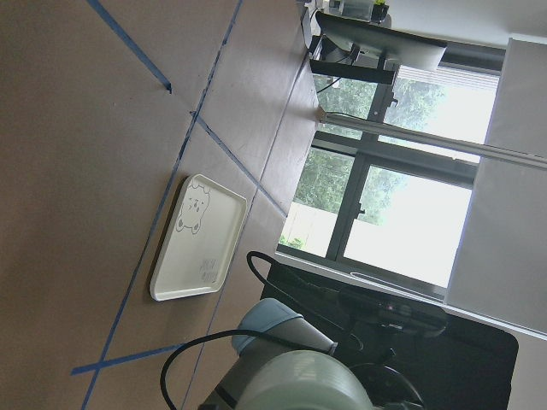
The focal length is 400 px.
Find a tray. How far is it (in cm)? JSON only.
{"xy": [206, 222], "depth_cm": 77.5}
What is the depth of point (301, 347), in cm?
44.0
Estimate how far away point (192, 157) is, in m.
0.658
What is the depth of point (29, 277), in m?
0.406
